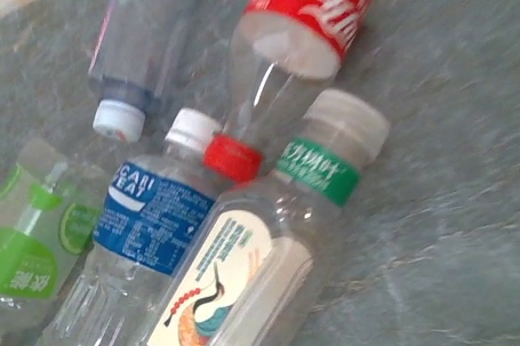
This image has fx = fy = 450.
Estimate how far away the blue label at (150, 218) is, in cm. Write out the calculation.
True size: about 4.4 cm
Endpoints: (133, 259), (168, 180)
Size in pixels = sqrt((168 - 133)^2 + (259 - 180)^2) = 86 px
Depth = focal length * true size / size in pixels = 450 * 4.4 / 86 = 23.0 cm
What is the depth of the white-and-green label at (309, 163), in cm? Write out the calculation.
True size: about 3.7 cm
Endpoints: (285, 149), (353, 189)
Size in pixels = sqrt((353 - 285)^2 + (189 - 149)^2) = 79 px
Depth = focal length * true size / size in pixels = 450 * 3.7 / 79 = 21.1 cm
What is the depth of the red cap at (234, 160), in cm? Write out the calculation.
True size: about 2.9 cm
Endpoints: (208, 147), (257, 171)
Size in pixels = sqrt((257 - 208)^2 + (171 - 147)^2) = 55 px
Depth = focal length * true size / size in pixels = 450 * 2.9 / 55 = 23.7 cm
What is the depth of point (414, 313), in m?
0.212
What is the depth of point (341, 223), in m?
0.241
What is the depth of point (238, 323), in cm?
19.4
